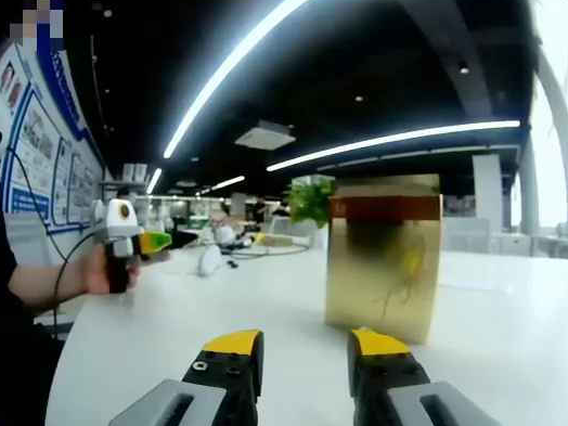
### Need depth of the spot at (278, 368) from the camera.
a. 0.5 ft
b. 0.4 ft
a

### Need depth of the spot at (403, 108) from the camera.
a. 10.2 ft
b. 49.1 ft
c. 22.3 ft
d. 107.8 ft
a

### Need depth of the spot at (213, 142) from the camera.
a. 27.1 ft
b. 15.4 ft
b

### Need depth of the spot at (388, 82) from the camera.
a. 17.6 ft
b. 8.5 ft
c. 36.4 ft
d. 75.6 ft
b

